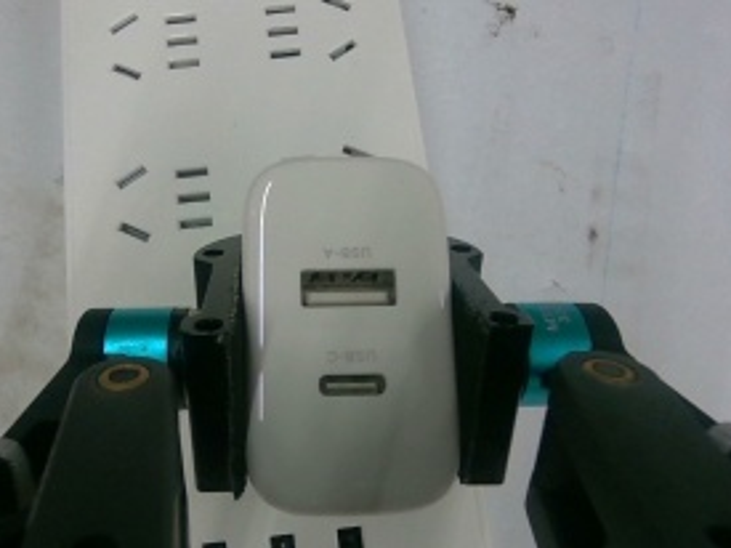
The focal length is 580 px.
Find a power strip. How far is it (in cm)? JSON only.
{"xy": [219, 86], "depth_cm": 14.1}
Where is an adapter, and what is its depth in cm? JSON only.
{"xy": [346, 283], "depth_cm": 9.4}
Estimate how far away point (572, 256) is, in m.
0.16
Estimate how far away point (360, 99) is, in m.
0.14
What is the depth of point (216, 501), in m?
0.12
